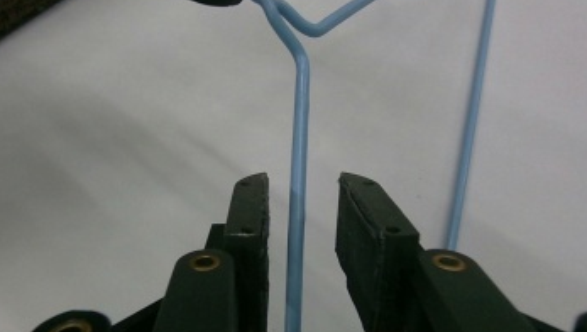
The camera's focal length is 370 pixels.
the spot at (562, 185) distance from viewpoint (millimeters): 166
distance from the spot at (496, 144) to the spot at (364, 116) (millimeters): 63
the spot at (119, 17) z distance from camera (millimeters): 251
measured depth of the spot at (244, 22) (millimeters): 237
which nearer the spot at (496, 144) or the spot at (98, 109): spot at (496, 144)
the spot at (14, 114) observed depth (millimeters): 212
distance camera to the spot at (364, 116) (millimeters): 193
